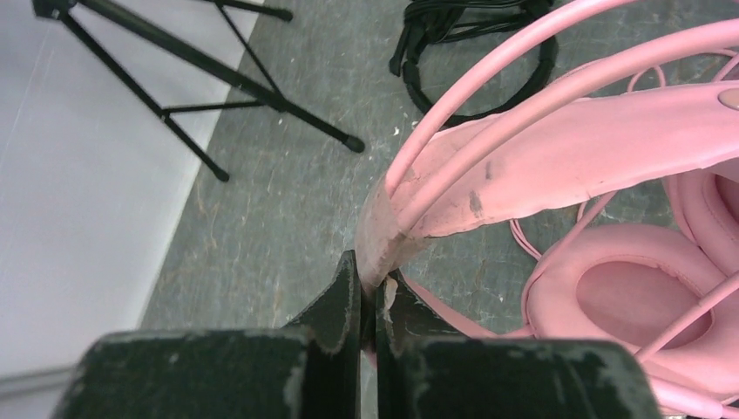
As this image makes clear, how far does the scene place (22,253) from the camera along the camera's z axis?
0.529m

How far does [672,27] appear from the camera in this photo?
335 mm

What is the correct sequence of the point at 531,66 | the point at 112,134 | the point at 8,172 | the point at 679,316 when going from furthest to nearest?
the point at 112,134 → the point at 8,172 → the point at 531,66 → the point at 679,316

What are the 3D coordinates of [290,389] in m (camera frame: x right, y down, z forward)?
(-0.007, 0.015, 0.031)

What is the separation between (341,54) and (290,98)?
0.332ft

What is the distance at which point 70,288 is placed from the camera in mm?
591

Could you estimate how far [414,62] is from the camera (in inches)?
16.82

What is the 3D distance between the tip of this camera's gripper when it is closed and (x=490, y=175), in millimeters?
62

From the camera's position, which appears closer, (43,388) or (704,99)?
(704,99)

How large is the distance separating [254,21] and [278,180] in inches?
11.80

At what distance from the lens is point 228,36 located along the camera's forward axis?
63.9 cm

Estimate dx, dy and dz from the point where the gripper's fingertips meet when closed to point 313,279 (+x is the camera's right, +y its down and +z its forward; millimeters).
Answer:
(-79, 72, 342)

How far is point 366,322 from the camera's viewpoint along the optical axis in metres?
0.092

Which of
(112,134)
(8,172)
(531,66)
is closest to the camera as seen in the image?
(531,66)

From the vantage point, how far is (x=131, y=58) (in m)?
0.546

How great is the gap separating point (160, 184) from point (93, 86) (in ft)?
0.582

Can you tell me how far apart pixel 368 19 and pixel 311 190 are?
24.7 cm

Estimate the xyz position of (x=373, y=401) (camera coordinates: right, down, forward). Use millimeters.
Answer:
(-1, 51, 101)

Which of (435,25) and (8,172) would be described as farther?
(8,172)

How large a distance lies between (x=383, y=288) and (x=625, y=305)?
0.156m

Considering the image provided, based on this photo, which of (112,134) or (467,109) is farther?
(112,134)

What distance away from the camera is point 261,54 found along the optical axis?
0.619 meters

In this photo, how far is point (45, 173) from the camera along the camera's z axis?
0.515 meters

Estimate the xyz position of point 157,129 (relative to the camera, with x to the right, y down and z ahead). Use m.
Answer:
(-0.353, -0.131, 0.606)

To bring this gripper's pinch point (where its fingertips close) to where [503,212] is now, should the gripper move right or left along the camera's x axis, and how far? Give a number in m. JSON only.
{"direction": "right", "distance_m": 0.036}

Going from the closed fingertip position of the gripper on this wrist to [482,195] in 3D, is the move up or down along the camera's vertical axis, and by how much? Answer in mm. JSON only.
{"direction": "up", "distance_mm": 23}

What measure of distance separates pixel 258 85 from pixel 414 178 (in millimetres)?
353
